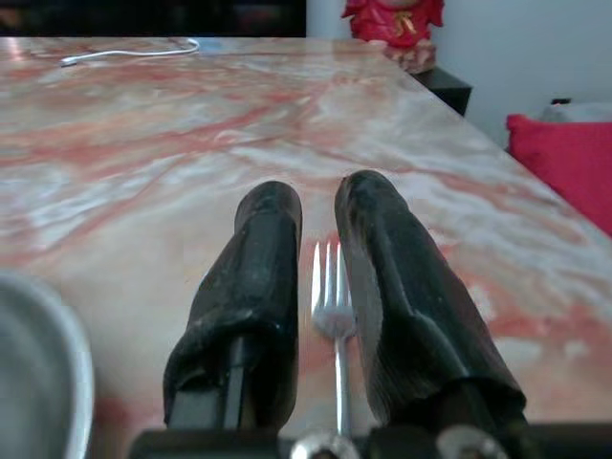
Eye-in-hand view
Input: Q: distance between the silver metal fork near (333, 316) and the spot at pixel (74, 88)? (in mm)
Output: The real-world distance between the silver metal fork near (333, 316) and the spot at pixel (74, 88) is approximately 467 millimetres.
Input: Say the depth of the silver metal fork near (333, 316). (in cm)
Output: The distance from the camera to the silver metal fork near (333, 316) is 17.7 centimetres.
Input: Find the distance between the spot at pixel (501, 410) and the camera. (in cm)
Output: The spot at pixel (501, 410) appears at a camera distance of 6.4 centimetres.
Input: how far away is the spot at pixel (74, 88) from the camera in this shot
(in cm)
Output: In camera coordinates, the spot at pixel (74, 88) has a depth of 46.7 centimetres.
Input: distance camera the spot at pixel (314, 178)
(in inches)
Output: Relative to the camera, the spot at pixel (314, 178) sits at a depth of 11.7 inches.
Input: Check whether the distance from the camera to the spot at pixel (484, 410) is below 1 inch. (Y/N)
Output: N
